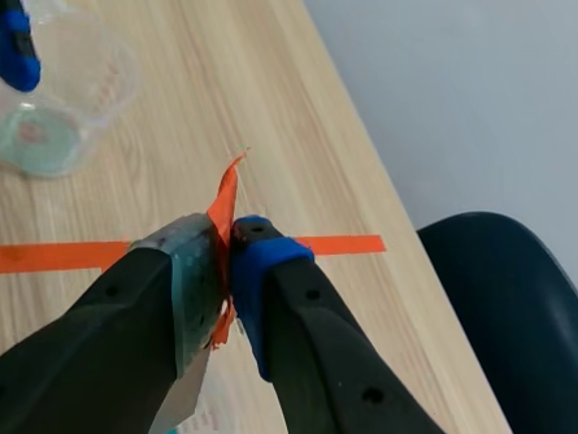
**Question:** Is the gap between the camera and pixel (x=437, y=357) smaller than 26cm? True or false?
**Answer:** False

**Question:** How far does the camera sit from pixel (x=224, y=270)?
**Answer:** 12.4cm

**Question:** Tell me if pixel (x=72, y=390) is farther away than pixel (x=407, y=85). True or false?
**Answer:** False

**Question:** How far into the scene is pixel (x=217, y=17), counting from the camera?
**Answer:** 58.0cm

**Question:** Could you work out the distance between pixel (x=72, y=390) and pixel (x=470, y=147)?
**Answer:** 109.1cm

**Question:** distance camera pixel (x=381, y=112)
**Answer:** 104.7cm

**Question:** Distance of pixel (x=217, y=17) relative to pixel (x=224, y=270)?
**Answer:** 52.0cm

**Question:** How far is pixel (x=470, y=147) from where the picture was taken?
**Answer:** 106.5cm

